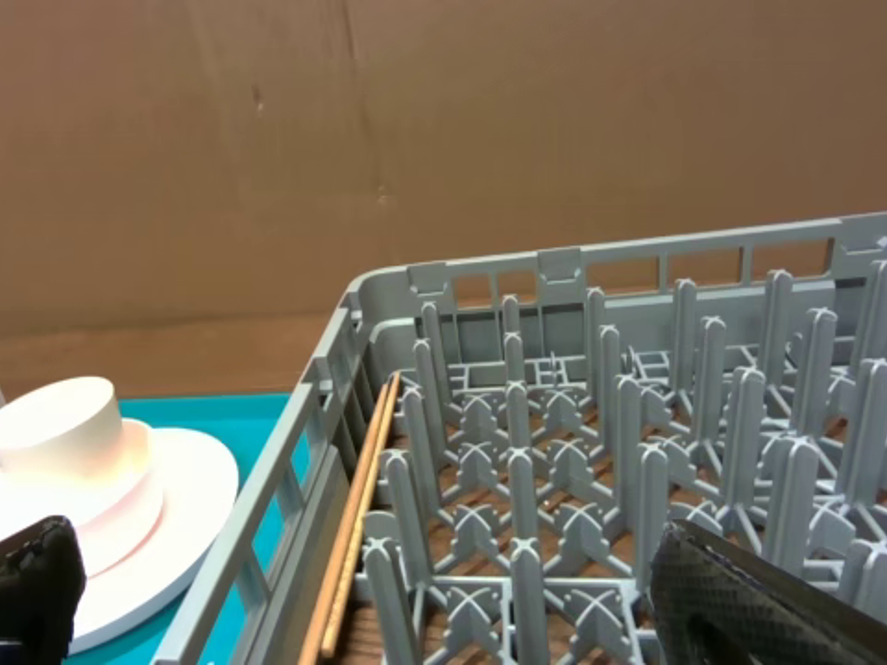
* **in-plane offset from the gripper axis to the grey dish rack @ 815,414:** 9.9 in right, then 4.4 in down
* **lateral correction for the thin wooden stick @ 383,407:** right
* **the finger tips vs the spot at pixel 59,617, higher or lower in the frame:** higher
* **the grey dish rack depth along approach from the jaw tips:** 8.4 in
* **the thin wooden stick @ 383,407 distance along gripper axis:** 11.6 in
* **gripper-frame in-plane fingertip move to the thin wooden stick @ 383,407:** 0.5 in right, then 6.2 in down
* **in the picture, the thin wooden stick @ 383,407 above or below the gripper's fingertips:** above
